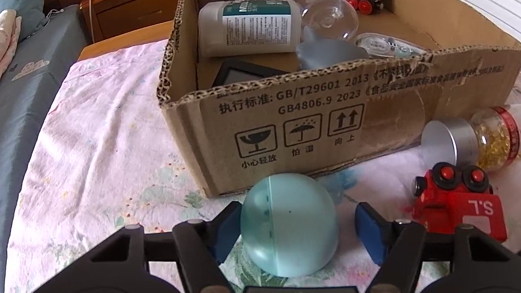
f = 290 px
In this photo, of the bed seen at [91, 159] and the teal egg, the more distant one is the bed.
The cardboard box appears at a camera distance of 14.3 centimeters.
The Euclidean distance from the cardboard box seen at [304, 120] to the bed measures 17.8 centimeters.
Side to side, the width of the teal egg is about 4.6 centimeters.
